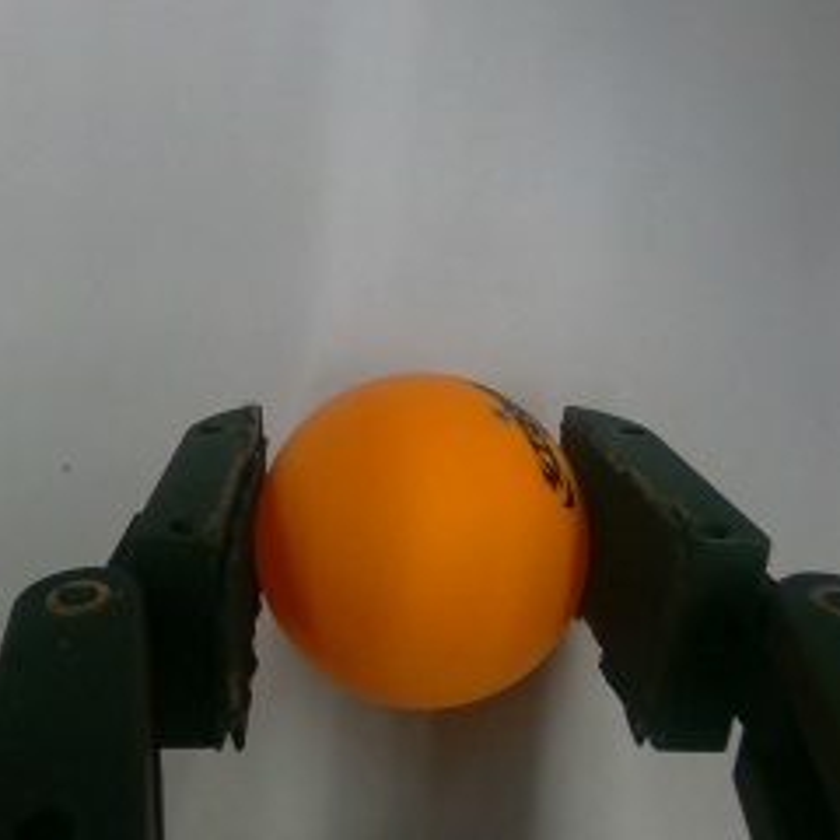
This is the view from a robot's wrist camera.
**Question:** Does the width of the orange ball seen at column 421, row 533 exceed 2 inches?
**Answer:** No

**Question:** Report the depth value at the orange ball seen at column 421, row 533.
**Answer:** 6.9 centimetres

